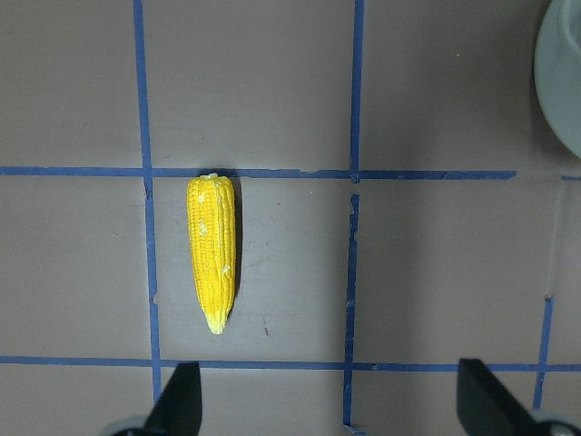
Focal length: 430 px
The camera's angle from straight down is 13°.
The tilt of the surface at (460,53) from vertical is 90°.
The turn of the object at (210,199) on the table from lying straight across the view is 87°.
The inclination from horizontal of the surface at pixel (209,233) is 3°.
